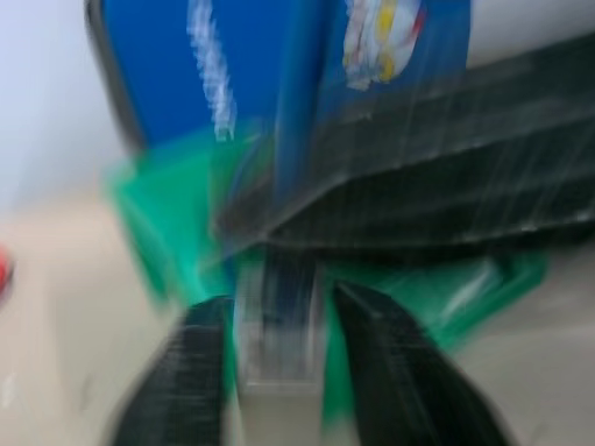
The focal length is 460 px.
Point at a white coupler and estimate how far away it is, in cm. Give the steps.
Position in the image: (274, 331)
Opposite edges: (234, 321), (325, 320)
Size in pixels = √((325 - 234)² + (321 - 320)²) = 91 px
Real size ≈ 1.7 cm
Distance = focal length · real size / size in pixels = 460 · 1.7 / 91 = 8.6 cm
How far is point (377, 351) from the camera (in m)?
0.070
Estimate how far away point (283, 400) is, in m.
0.093
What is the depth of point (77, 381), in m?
0.229
